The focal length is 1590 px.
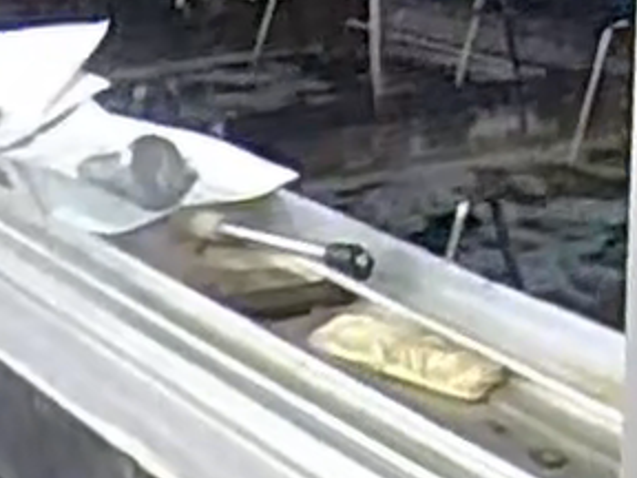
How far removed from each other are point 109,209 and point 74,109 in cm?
15.0

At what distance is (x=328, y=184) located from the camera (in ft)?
5.597

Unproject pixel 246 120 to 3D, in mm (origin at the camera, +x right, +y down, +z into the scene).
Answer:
(-94, -156, 2118)

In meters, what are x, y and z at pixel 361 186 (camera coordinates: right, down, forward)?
(0.045, -0.055, 1.688)

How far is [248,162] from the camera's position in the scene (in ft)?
2.008

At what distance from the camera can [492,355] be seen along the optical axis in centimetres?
46.1

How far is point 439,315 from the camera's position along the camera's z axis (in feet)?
1.646

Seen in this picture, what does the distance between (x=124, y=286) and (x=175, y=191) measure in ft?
0.230

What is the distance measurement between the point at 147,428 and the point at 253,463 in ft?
0.189

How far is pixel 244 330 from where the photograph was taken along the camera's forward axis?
0.484m

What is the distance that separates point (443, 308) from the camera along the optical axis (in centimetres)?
50.5

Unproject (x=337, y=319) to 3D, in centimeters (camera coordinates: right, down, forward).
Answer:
(0.6, 2.4, 48.9)

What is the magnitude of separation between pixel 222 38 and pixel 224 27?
0.023m

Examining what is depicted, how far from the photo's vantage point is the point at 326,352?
0.478 m

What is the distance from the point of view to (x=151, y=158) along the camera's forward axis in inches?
23.45

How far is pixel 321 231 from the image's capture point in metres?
0.561
